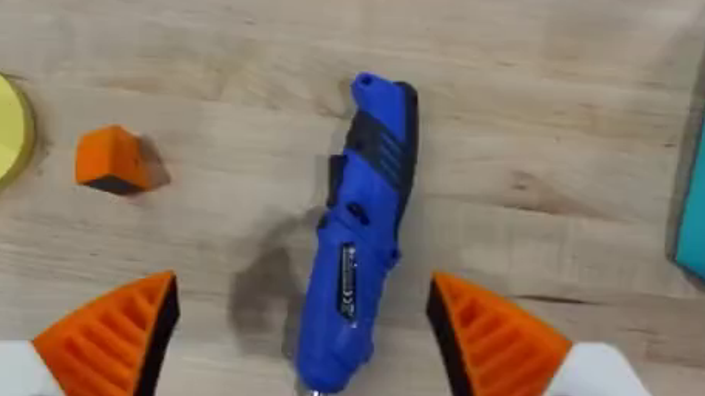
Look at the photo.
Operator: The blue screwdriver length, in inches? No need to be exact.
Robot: 8 in
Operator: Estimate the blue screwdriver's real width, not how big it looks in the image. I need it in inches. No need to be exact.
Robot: 2 in
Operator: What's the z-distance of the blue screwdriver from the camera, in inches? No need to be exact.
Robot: 14 in
